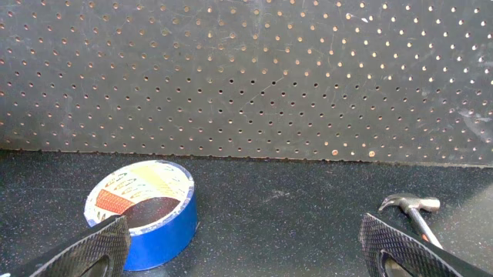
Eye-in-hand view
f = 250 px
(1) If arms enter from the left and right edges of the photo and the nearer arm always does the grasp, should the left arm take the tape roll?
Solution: yes
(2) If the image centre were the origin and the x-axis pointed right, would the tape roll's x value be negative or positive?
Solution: negative
